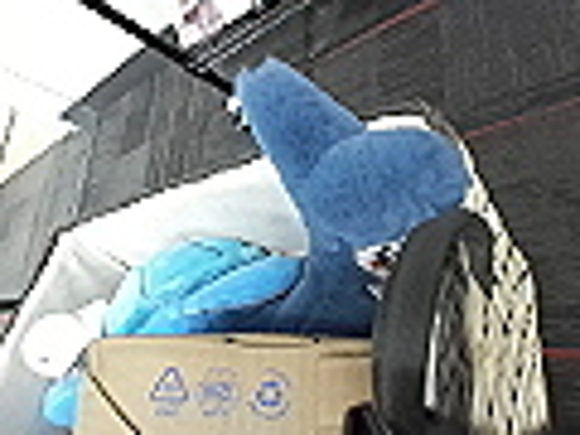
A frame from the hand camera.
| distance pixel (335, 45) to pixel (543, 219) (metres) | 0.592 |
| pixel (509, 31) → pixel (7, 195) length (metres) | 2.707 |
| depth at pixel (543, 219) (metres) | 0.539 |
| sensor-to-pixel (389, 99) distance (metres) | 0.781 |
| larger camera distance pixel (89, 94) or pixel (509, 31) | pixel (89, 94) |
